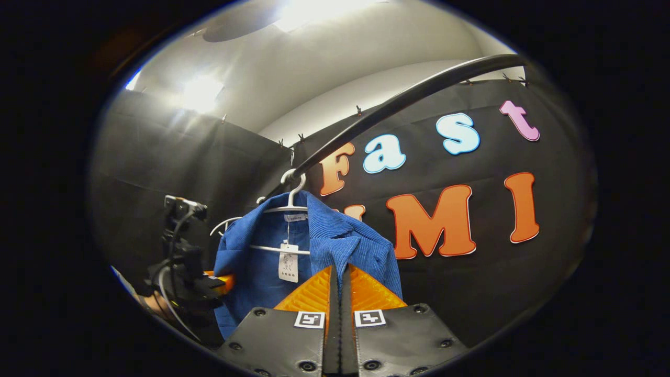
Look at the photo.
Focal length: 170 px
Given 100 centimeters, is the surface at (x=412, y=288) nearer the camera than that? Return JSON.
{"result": true}
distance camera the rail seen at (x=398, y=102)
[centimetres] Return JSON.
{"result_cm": 13.9}
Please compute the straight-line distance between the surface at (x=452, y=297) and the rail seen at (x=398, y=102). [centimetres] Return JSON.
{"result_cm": 78.7}
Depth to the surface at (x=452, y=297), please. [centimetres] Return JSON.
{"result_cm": 43.3}
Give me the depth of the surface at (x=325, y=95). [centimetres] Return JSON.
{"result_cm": 162.8}
